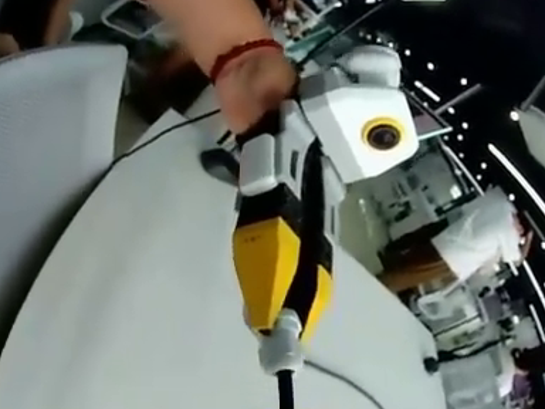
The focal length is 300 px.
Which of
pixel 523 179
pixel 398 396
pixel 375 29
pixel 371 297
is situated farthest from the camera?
pixel 375 29

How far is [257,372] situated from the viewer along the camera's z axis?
339 millimetres

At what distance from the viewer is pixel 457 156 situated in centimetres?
466.7

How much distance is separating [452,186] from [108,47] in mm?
5206

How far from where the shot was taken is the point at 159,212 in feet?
1.26

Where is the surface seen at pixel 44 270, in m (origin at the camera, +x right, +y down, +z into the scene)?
(-0.222, 0.050, 0.227)

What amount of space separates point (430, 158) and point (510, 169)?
4.826ft

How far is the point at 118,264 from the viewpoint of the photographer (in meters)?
0.29

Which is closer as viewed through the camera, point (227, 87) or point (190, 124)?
point (227, 87)

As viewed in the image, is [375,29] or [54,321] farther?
[375,29]

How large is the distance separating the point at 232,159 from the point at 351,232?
9.039ft

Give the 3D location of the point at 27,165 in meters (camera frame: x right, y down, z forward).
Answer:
(-0.217, -0.050, 0.205)

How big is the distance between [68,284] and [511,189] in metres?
5.69

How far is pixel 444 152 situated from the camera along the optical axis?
4.73 m

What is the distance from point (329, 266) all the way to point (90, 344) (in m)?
0.23

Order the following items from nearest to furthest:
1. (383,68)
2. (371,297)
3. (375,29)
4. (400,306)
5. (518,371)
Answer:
(383,68) < (371,297) < (400,306) < (518,371) < (375,29)

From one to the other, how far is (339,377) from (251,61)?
0.49 metres

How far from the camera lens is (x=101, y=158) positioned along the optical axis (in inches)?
13.50

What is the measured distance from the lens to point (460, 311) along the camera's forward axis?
2.64 metres

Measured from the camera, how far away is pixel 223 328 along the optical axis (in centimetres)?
34.6

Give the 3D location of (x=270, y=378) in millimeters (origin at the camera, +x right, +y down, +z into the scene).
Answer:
(-3, 226, 348)

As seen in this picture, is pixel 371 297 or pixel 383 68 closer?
pixel 383 68

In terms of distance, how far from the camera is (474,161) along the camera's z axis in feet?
14.71
